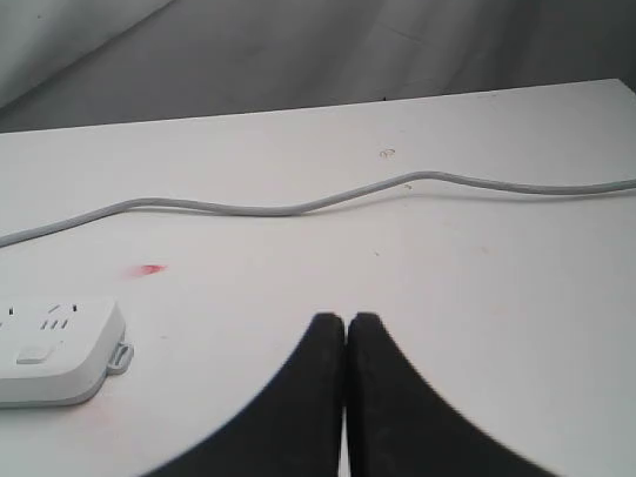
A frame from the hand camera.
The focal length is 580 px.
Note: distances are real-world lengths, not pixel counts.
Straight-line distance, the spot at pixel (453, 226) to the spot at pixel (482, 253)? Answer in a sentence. In the real scene, the spot at pixel (453, 226) and the spot at pixel (482, 253) are separated by 0.039 m, point to point.
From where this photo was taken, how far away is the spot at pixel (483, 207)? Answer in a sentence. The distance between the camera and the spot at pixel (483, 207) comes out to 0.470 m.
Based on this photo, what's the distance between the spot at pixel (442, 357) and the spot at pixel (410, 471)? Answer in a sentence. The spot at pixel (410, 471) lies at a distance from the spot at pixel (442, 357) of about 0.297 m.
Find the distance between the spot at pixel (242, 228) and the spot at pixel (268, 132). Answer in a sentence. The distance separating the spot at pixel (242, 228) and the spot at pixel (268, 132) is roughly 0.182 m.
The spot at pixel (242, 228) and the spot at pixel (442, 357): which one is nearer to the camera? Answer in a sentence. Weighing the spot at pixel (242, 228) against the spot at pixel (442, 357) for camera distance, the nearer is the spot at pixel (442, 357).
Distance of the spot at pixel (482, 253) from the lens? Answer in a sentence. The depth of the spot at pixel (482, 253) is 0.423 m.
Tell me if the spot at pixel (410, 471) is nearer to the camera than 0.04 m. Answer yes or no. no
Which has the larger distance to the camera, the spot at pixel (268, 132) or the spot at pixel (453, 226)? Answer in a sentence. Seen from the camera, of the spot at pixel (268, 132) and the spot at pixel (453, 226) the further one is the spot at pixel (268, 132).
